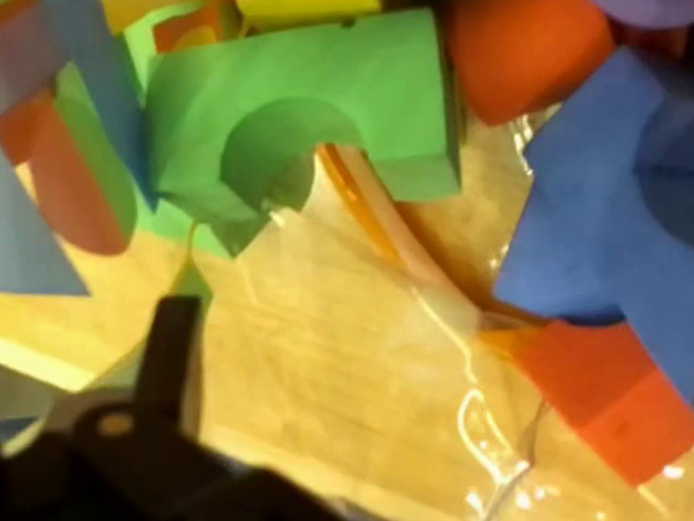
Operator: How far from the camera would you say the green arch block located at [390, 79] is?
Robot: 8.5 in
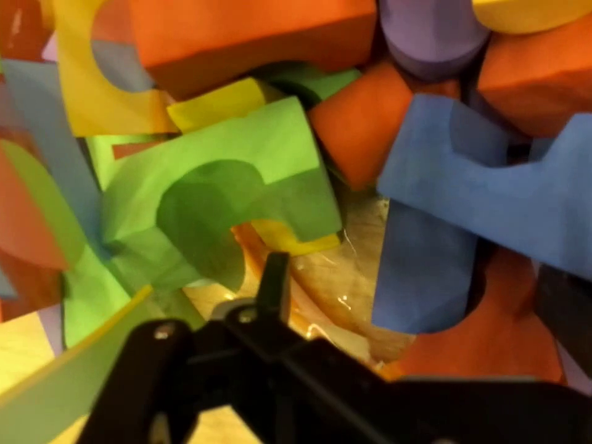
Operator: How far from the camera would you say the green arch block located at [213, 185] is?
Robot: 6.5 in
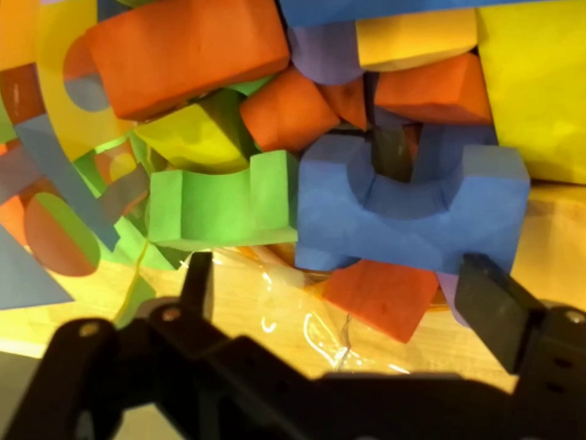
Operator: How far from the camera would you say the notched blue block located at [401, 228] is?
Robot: 6.7 in
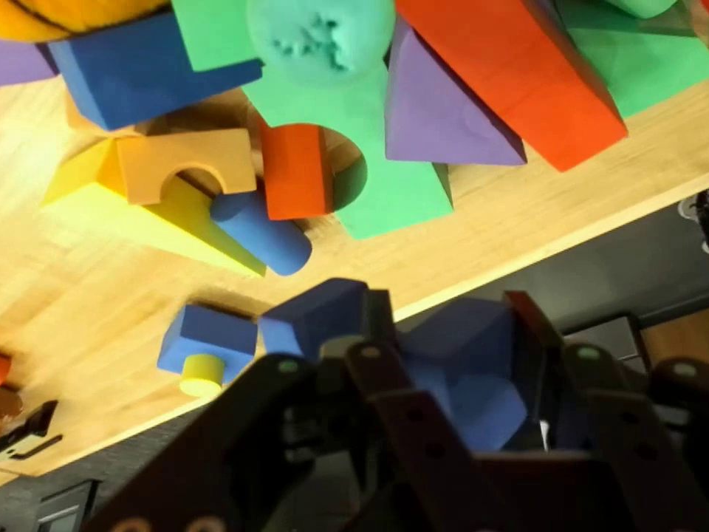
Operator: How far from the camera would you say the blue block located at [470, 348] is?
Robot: 5.9 in
